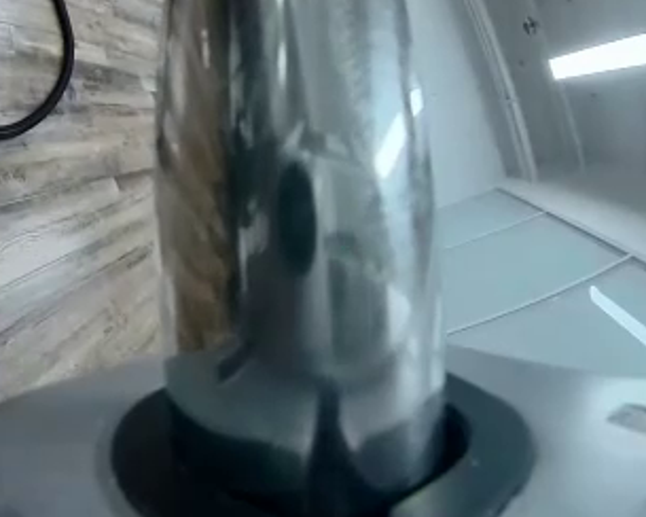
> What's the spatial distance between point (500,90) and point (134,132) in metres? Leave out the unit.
3.76
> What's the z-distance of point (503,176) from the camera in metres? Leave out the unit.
3.89
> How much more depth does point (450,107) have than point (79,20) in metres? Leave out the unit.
2.69
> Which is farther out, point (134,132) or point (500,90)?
point (500,90)
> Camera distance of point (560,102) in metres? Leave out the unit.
2.89
